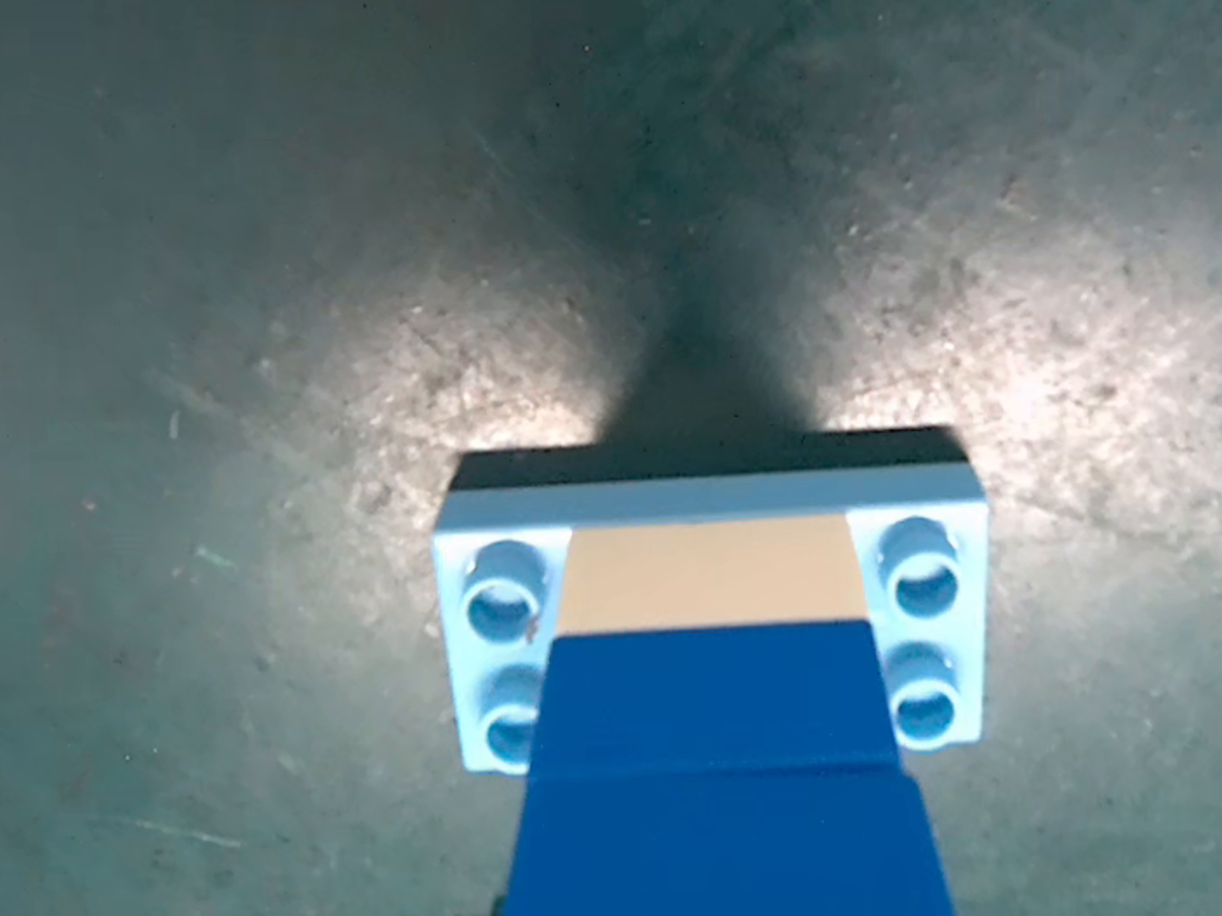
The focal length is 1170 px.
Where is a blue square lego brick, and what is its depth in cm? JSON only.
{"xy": [758, 697], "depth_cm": 9.5}
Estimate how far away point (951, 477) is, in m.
0.126
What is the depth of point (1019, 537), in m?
0.136
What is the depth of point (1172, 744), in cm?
14.7
